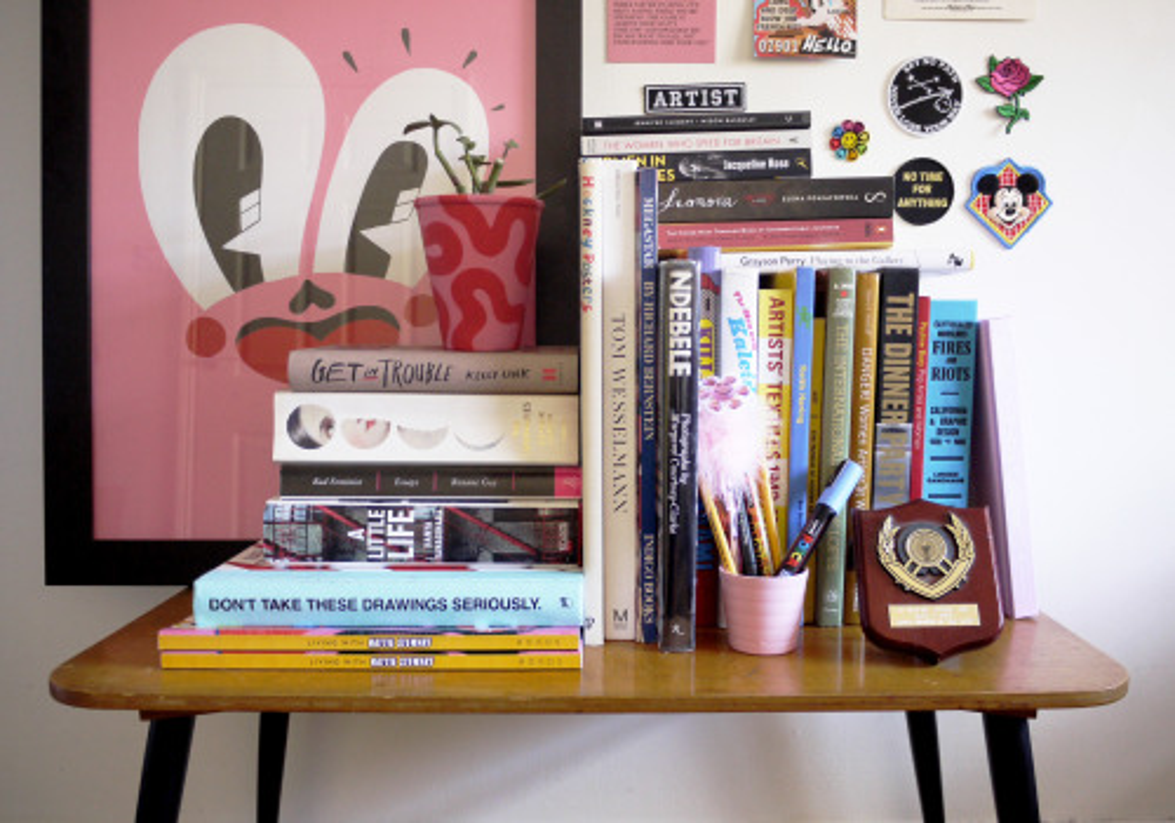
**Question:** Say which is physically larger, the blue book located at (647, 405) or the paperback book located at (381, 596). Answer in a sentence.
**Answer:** It'd be the blue book.

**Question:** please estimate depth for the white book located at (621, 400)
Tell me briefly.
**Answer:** Roughly 36.5 inches from the viewpoint.

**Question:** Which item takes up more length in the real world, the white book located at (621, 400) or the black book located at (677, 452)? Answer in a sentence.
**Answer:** That would be the white book.

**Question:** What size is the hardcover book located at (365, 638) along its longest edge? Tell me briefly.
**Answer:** 10.1 inches or so.

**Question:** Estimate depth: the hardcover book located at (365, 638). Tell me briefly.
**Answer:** Approximately 34.6 inches.

